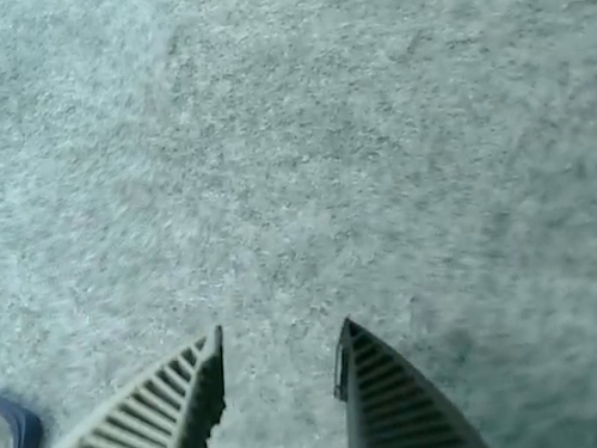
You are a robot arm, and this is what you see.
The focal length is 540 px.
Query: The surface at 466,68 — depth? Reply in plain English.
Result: 19.6 centimeters, roughly.
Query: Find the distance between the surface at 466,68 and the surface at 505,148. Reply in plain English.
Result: Best guess: 3.4 centimeters.
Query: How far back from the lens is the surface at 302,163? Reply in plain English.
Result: 20.1 centimeters from the camera.
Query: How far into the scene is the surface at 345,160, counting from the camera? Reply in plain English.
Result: I'd estimate 19.6 centimeters.
